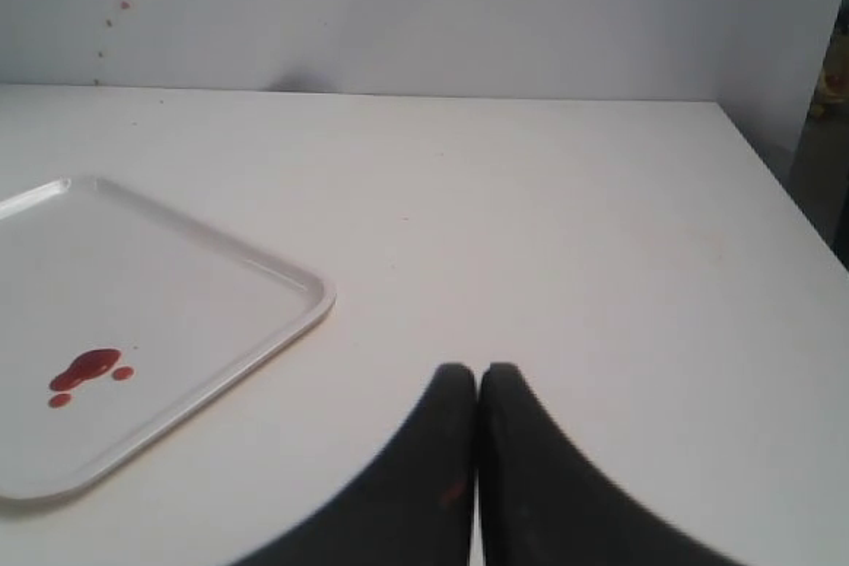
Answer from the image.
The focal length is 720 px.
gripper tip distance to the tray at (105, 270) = 39.2 centimeters
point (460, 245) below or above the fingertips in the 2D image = above
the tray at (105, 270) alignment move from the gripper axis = left 21.8 centimeters, down 9.2 centimeters
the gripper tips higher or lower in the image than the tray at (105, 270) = lower
